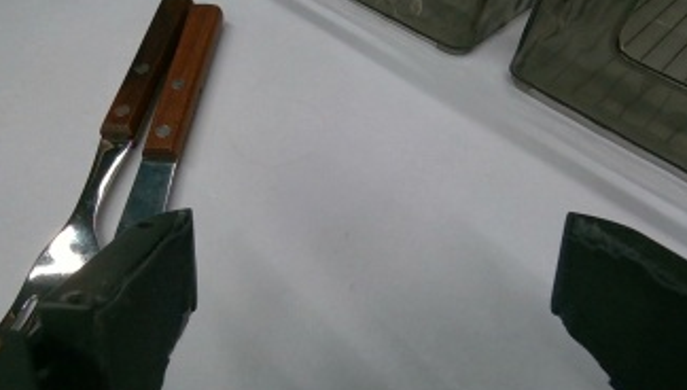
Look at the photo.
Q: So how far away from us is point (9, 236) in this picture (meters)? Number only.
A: 0.151
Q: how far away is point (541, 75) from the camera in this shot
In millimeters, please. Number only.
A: 197
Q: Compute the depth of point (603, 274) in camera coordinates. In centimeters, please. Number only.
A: 8.1
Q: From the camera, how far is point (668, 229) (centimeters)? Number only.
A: 16.4
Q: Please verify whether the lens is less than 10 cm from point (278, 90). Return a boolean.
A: False
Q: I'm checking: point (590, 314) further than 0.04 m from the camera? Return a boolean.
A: True
